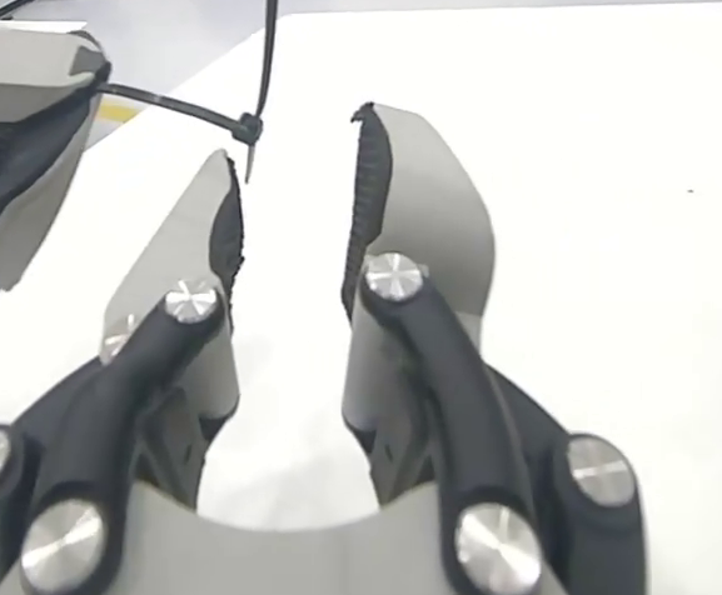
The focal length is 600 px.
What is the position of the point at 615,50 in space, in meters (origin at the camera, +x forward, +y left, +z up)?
(0.424, -0.198, 0.194)

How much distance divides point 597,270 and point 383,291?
0.813 feet

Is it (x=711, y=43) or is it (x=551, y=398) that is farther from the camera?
(x=711, y=43)

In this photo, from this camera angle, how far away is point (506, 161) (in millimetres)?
383

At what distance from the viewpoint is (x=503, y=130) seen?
402 millimetres

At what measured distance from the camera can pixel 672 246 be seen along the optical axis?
307mm

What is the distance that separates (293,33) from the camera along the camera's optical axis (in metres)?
0.654

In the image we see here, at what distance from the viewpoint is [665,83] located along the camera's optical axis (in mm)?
385

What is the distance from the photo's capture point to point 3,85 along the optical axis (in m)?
0.129

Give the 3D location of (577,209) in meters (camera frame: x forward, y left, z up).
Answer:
(0.340, -0.127, 0.056)

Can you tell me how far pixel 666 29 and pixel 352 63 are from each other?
27.1 cm

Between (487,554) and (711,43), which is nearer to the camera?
(487,554)

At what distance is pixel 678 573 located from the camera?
22.5 centimetres

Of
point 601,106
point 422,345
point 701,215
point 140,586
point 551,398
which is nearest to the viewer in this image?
point 140,586

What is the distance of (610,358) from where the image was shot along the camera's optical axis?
0.280 metres

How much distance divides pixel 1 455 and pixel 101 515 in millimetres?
17

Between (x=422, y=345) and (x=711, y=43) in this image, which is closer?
(x=422, y=345)

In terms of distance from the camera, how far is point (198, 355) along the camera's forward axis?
8.8cm

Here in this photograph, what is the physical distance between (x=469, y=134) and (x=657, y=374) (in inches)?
8.34

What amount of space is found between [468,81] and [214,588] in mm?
458

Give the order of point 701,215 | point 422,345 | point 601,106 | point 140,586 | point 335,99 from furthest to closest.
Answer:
1. point 335,99
2. point 601,106
3. point 701,215
4. point 422,345
5. point 140,586

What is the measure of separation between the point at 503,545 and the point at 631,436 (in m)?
0.209

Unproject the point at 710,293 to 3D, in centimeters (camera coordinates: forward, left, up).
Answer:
(28.6, -16.1, 0.8)
